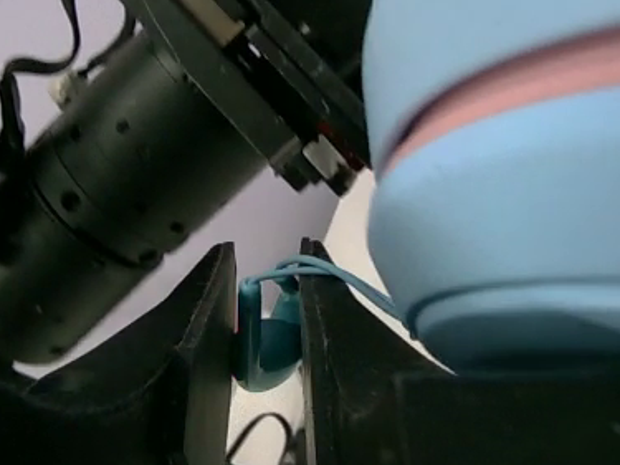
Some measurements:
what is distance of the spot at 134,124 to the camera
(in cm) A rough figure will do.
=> ~18 centimeters.
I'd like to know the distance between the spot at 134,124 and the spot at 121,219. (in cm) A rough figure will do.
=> ~3 centimeters.
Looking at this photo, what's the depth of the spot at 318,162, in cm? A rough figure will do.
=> ~16 centimeters.
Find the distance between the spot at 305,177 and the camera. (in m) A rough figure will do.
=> ~0.16 meters.
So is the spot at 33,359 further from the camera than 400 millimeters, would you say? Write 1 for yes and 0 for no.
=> 0
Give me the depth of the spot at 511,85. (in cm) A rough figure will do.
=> ~6 centimeters.
